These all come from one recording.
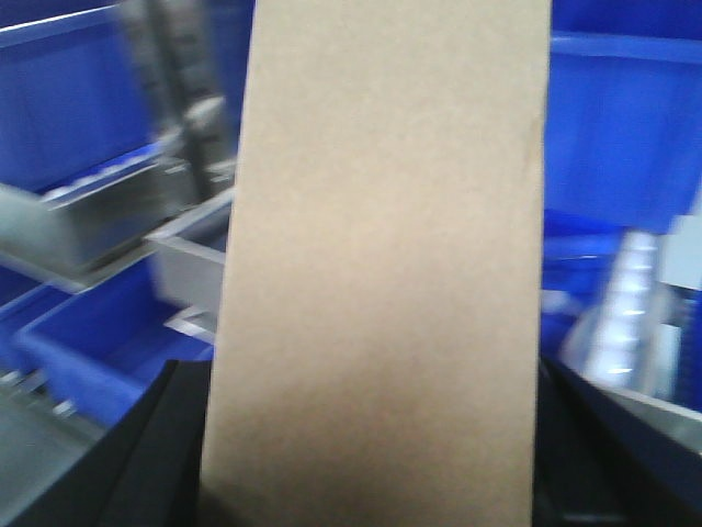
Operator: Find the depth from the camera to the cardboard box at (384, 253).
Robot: Around 3.2 inches.
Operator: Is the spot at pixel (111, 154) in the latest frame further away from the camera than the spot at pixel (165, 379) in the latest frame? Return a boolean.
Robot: True
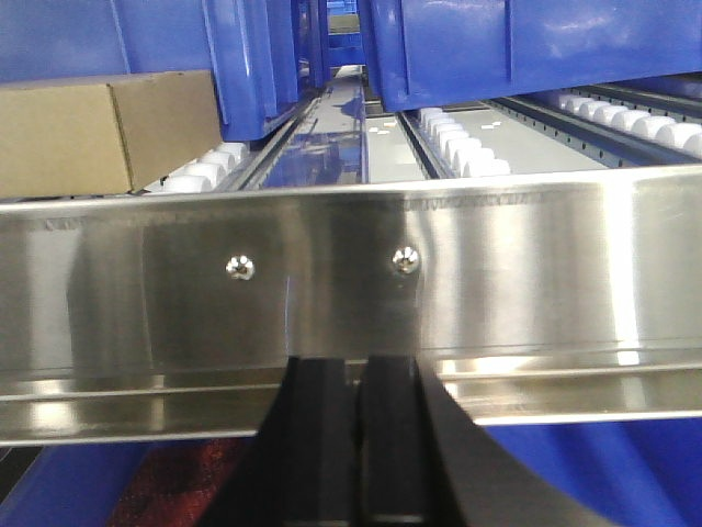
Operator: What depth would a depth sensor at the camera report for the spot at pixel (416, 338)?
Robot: Around 7.9 inches.
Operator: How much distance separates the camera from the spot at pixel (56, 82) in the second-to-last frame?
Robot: Around 24.5 inches.
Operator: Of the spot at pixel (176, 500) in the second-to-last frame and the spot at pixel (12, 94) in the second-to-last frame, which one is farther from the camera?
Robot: The spot at pixel (12, 94) in the second-to-last frame.
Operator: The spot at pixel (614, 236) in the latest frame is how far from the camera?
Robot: Around 7.4 inches.
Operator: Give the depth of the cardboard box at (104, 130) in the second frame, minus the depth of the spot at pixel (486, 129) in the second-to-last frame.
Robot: 6.9 inches.
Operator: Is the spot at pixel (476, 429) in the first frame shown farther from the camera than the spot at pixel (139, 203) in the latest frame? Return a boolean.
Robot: False
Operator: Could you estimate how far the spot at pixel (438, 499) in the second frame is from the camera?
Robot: Around 2.8 inches.
